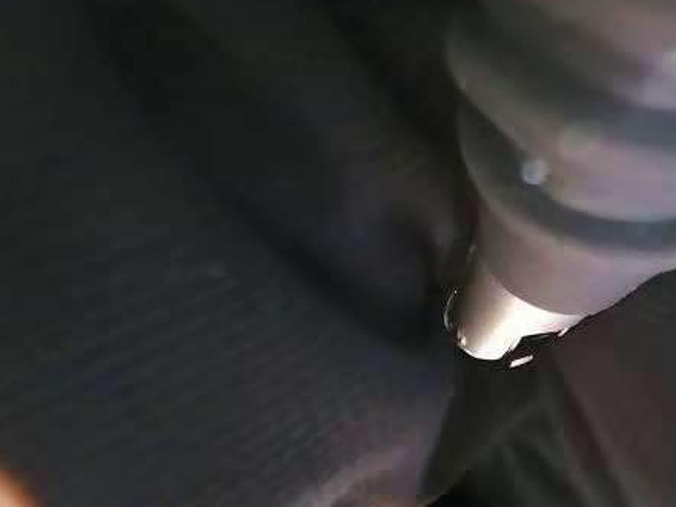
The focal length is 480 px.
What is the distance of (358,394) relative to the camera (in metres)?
0.069

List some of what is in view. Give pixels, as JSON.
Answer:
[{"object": "black cloth", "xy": [151, 265]}]

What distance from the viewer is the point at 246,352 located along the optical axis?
0.213 feet

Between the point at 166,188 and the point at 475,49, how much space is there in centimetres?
4.5

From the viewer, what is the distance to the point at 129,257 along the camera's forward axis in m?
0.063

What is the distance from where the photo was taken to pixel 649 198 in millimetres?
60

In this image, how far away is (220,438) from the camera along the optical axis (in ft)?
0.206

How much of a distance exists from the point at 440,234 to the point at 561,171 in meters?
0.020

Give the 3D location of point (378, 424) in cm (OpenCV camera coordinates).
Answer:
(0.6, 2.6, 7.0)

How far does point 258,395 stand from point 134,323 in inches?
0.71

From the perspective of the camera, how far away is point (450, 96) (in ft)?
0.234

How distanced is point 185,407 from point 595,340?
0.064m

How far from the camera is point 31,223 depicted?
0.062 m

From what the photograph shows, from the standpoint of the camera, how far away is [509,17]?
60 mm

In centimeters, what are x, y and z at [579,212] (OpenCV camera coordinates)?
(3.3, -0.6, 6.4)
